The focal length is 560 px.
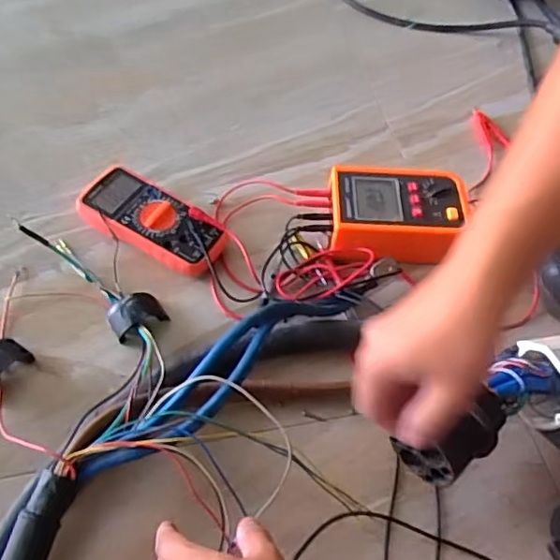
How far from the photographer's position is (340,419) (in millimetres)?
567

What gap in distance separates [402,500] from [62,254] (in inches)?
17.79

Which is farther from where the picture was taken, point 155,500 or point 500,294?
point 155,500

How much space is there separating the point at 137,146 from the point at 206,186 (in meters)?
0.124

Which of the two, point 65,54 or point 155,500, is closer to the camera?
point 155,500

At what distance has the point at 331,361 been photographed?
600 mm

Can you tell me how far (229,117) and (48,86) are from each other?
282 millimetres

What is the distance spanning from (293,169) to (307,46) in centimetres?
29.0

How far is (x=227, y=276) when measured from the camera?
660mm

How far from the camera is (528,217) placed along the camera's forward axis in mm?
303

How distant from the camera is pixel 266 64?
3.002 feet

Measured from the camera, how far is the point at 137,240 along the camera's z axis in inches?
25.46

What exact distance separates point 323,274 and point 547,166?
376 mm

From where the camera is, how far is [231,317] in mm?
630

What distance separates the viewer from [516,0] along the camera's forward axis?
101.4 cm

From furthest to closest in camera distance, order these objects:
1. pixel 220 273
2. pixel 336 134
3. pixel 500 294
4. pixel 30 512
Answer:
pixel 336 134, pixel 220 273, pixel 30 512, pixel 500 294

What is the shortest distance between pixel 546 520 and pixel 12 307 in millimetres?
579

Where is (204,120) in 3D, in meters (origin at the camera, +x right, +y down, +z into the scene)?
(-0.110, -0.233, 0.823)

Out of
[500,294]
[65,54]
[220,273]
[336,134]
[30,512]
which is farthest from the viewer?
[65,54]

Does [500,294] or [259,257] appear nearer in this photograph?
[500,294]

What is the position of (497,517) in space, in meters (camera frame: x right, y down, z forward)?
(0.200, 0.219, 0.519)

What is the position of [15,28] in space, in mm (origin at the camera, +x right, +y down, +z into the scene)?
(-445, -422, 948)

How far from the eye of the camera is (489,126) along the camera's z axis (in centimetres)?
84.2
